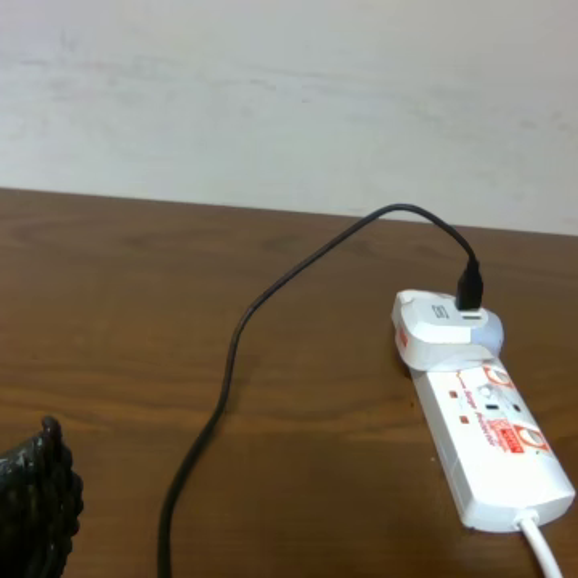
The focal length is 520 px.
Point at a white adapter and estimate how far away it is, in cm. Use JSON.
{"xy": [511, 487], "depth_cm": 27.5}
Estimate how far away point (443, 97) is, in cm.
56.3
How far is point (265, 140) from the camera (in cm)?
57.4
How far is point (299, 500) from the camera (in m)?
0.28
